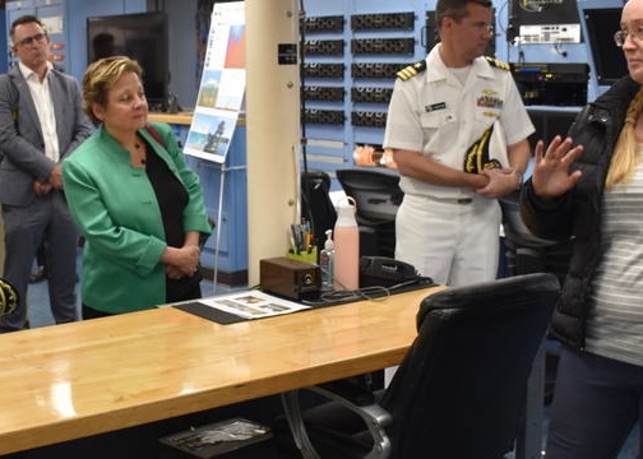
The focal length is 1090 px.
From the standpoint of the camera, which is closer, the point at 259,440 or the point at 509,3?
the point at 259,440

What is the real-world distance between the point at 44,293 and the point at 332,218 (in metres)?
2.81

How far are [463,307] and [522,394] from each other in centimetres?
49

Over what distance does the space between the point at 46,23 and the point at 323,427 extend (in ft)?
37.0

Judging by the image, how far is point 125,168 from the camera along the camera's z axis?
143 inches

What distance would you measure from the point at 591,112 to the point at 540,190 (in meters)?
0.26

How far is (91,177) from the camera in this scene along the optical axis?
3.56 meters

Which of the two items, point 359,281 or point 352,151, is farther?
point 352,151

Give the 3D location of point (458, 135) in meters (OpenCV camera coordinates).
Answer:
(0.52, -0.36, 4.19)

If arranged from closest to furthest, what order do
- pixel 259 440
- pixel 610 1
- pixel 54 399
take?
pixel 54 399, pixel 259 440, pixel 610 1

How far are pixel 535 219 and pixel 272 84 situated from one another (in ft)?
4.92

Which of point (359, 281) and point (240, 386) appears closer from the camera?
point (240, 386)

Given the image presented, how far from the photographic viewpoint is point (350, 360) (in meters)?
2.81

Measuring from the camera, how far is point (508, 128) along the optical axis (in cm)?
427

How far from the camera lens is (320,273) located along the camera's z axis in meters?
3.52

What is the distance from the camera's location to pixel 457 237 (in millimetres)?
4218

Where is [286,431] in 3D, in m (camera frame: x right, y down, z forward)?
(-0.10, 0.59, 3.17)

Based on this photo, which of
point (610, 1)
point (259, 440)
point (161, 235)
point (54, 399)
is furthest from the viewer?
point (610, 1)

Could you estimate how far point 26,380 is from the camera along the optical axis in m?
2.63

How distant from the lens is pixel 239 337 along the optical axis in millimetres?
3050

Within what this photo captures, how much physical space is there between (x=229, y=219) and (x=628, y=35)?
544 centimetres

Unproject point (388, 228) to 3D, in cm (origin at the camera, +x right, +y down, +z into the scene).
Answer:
(34, 0, 555)

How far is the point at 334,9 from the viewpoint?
26.0 ft
